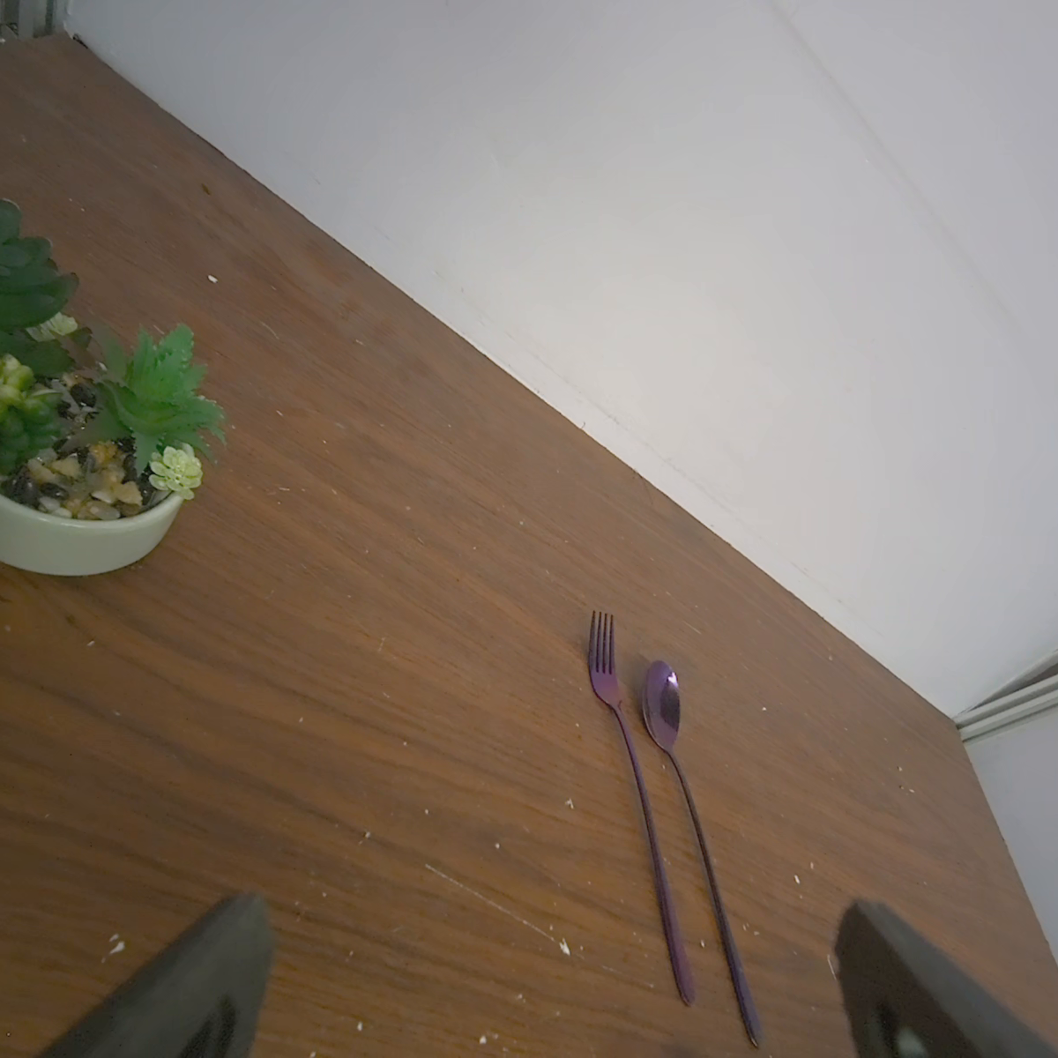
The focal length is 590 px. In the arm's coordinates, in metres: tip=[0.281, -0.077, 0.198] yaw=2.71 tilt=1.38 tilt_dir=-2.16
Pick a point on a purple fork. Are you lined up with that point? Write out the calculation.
Purple fork: pixel (601, 674)
Going straight down, the gripper lands: below the picture
Error right in the picture: about 0.183 m
Error up in the picture: about 0.242 m
Picture right, in the arm's axes = (cos(yaw), sin(yaw)) = (cos(2.71), sin(2.71)) = (-0.908, 0.418)
Picture up, in the arm's axes = (-sin(yaw), cos(yaw)) = (-0.418, -0.908)
Move = error right * picture right + error up * picture up = 0.183 * (-0.908, 0.418) + 0.242 * (-0.418, -0.908) = (-0.267, -0.143) m
Target = tip + move = (0.281, -0.077) + (-0.267, -0.143) = (0.014, -0.220) m
Distance to move = sqrt((-0.267)^2 + (-0.143)^2) = 0.303 m
Lined up (within 0.02 m)? 0.303 >= 0.02, so no
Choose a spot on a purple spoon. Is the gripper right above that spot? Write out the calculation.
Purple spoon: pixel (663, 702)
Going straight down, the gripper lands: below the picture
Error right in the picture: about 0.231 m
Error up in the picture: about 0.232 m
Picture right, in the arm's axes = (cos(yaw), sin(yaw)) = (cos(2.71), sin(2.71)) = (-0.908, 0.418)
Picture up, in the arm's axes = (-sin(yaw), cos(yaw)) = (-0.418, -0.908)
Move = error right * picture right + error up * picture up = 0.231 * (-0.908, 0.418) + 0.232 * (-0.418, -0.908) = (-0.307, -0.114) m
Target = tip + move = (0.281, -0.077) + (-0.307, -0.114) = (-0.026, -0.191) m
Distance to move = sqrt((-0.307)^2 + (-0.114)^2) = 0.327 m
Lined up (within 0.02 m)? 0.327 >= 0.02, so no
